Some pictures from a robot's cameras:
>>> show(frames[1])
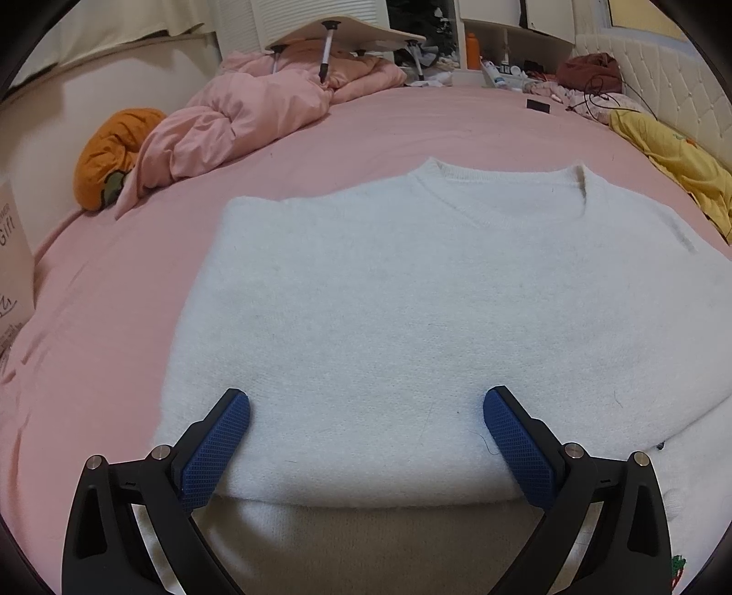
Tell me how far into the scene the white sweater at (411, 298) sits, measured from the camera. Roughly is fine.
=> Approx. 12 centimetres.
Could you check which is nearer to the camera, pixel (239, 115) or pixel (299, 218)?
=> Pixel (299, 218).
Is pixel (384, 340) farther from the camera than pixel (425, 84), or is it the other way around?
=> Pixel (425, 84).
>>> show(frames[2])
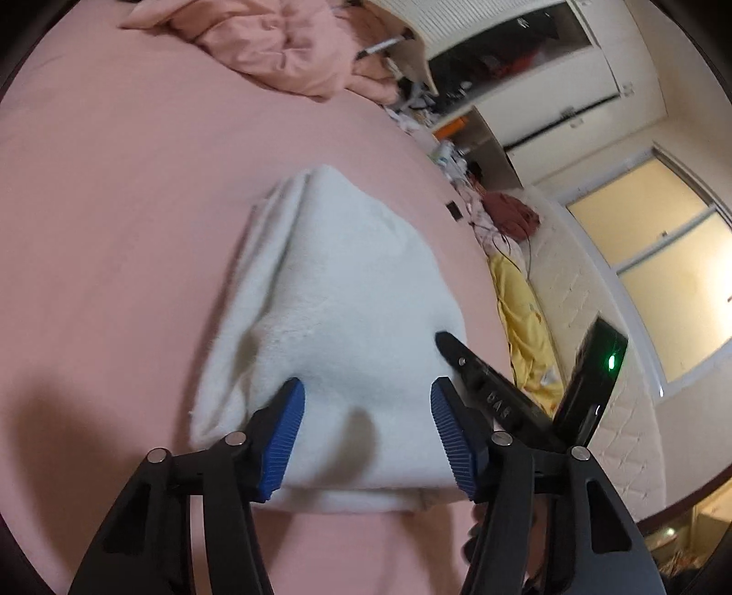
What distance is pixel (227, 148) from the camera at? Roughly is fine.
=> Approx. 20 centimetres.
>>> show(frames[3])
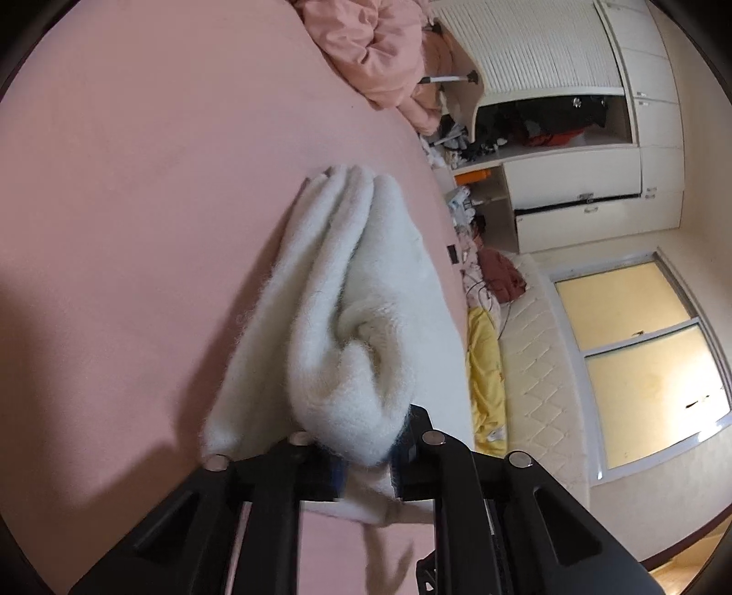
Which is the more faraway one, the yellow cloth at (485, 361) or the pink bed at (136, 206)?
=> The yellow cloth.
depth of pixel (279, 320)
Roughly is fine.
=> Approx. 12 centimetres.
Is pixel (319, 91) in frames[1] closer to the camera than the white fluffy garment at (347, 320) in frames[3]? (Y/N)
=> N.
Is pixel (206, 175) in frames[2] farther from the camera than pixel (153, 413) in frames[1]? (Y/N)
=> Y.
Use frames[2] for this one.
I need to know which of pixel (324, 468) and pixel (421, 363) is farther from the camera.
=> Pixel (421, 363).
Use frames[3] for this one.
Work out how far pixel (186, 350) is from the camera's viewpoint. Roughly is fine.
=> Approx. 9 centimetres.
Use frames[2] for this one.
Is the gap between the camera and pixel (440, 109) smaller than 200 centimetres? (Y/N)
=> Y.
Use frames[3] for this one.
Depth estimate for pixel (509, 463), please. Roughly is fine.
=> Approx. 6 centimetres.
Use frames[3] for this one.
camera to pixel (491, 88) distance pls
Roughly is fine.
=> Approx. 99 centimetres.
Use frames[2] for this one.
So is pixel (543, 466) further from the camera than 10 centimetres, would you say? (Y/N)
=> N.
